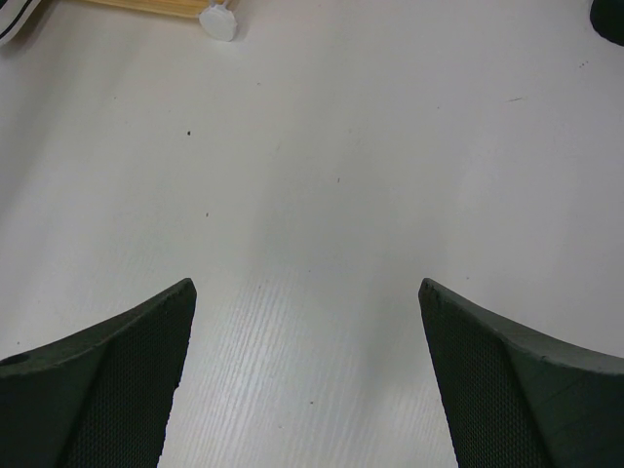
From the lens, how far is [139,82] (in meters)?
0.392

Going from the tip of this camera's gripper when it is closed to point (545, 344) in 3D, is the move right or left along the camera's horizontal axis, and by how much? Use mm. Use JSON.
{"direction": "right", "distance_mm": 54}

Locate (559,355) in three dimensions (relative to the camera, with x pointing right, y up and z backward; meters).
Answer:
(0.050, -0.024, -0.075)

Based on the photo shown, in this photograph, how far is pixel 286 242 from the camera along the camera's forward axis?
31.6 cm

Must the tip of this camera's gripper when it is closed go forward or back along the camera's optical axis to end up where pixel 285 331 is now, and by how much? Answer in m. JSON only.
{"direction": "forward", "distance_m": 0.147}

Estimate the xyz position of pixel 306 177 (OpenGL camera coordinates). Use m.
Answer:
(-0.003, 0.049, -0.330)

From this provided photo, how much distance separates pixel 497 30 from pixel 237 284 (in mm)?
321

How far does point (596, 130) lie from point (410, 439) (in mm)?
277

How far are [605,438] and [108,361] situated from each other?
95 mm

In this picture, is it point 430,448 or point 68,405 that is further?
point 430,448

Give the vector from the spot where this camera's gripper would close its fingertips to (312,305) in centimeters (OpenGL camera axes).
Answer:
(0.4, -3.4, -14.9)

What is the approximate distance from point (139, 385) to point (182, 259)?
0.777ft

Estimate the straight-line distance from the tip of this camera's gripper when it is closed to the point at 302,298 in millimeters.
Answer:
155

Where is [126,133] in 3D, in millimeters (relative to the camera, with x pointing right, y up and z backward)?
(-183, 101, -376)

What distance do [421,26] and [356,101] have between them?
98 mm

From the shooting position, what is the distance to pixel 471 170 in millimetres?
307

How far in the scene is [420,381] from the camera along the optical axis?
0.270m

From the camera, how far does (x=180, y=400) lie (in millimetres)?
294

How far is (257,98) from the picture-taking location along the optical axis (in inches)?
14.22

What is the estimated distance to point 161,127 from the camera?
1.218ft

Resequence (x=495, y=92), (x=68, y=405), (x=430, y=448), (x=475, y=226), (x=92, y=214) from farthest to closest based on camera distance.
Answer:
(x=92, y=214) → (x=495, y=92) → (x=475, y=226) → (x=430, y=448) → (x=68, y=405)

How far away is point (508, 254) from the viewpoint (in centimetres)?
28.4

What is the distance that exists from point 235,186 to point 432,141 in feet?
0.570

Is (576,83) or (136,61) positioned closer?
(576,83)

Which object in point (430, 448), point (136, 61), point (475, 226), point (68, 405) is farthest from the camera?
point (136, 61)

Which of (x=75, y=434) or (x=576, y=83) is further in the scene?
(x=576, y=83)

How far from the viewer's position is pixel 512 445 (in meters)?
0.081
